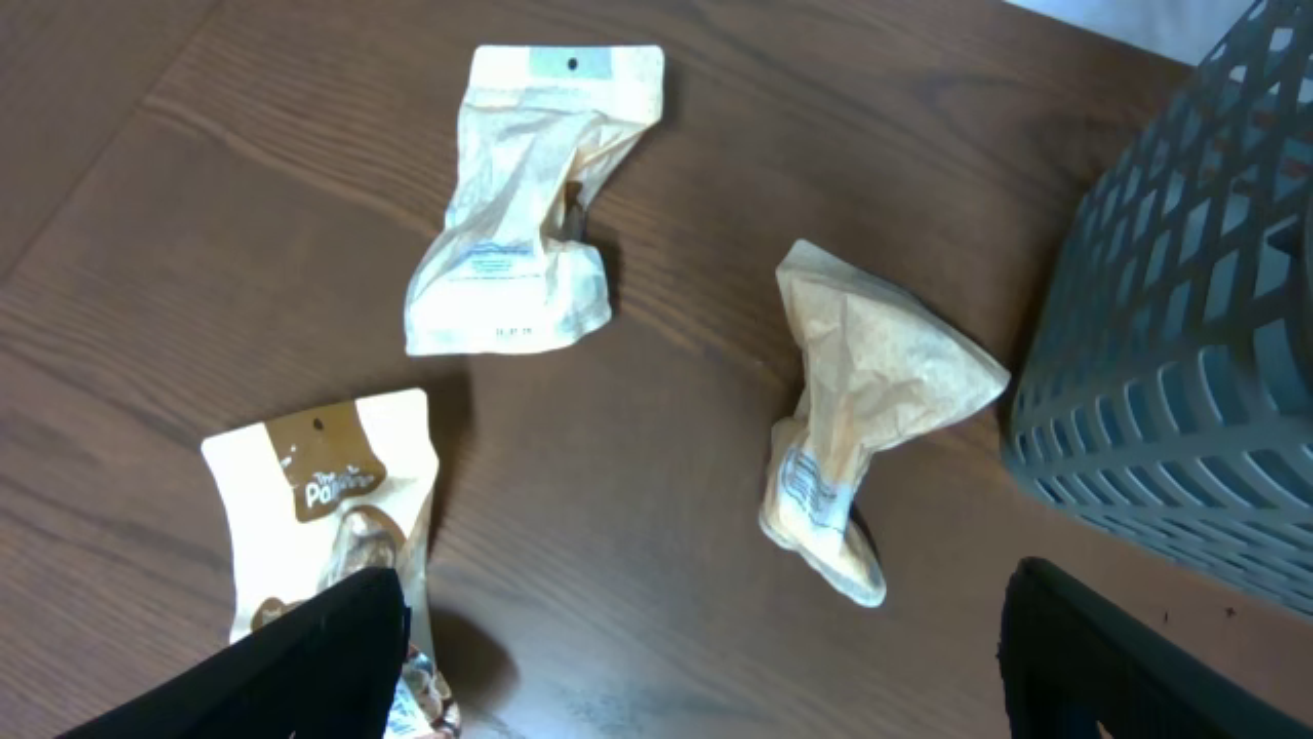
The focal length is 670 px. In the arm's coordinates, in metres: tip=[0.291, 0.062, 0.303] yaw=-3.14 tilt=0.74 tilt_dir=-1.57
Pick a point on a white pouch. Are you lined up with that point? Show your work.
White pouch: pixel (524, 206)
Spot straight below the gripper: (654, 574)
Gap right in the picture ~ -0.081 m
Gap up in the picture ~ 0.209 m
Picture right, in the arm's axes = (cos(yaw), sin(yaw)) = (cos(-3.14), sin(-3.14)) = (-1.000, -0.002)
Picture up, in the arm's axes = (-sin(yaw), cos(yaw)) = (0.002, -1.000)
Move = gap right * picture right + gap up * picture up = -0.081 * (-1.000, -0.002) + 0.209 * (0.002, -1.000) = (0.081, -0.209) m
Goal = tip + move = (0.291, 0.062) + (0.081, -0.209) = (0.372, -0.147) m
Length of the move = sqrt(0.081**2 + (-0.209)**2) = 0.224 m
Lined up (within 0.02 m)? 0.224 >= 0.02, so no
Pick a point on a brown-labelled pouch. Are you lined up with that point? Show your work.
Brown-labelled pouch: pixel (331, 493)
Spot straight below the gripper: (654, 574)
Gap right in the picture ~ -0.193 m
Gap up in the picture ~ 0.043 m
Picture right, in the arm's axes = (cos(yaw), sin(yaw)) = (cos(-3.14), sin(-3.14)) = (-1.000, -0.002)
Picture up, in the arm's axes = (-sin(yaw), cos(yaw)) = (0.002, -1.000)
Move = gap right * picture right + gap up * picture up = -0.193 * (-1.000, -0.002) + 0.043 * (0.002, -1.000) = (0.193, -0.043) m
Goal = tip + move = (0.291, 0.062) + (0.193, -0.043) = (0.484, 0.019) m
Length of the move = sqrt(0.193**2 + (-0.043)**2) = 0.198 m
Lined up (within 0.02 m)? 0.198 >= 0.02, so no
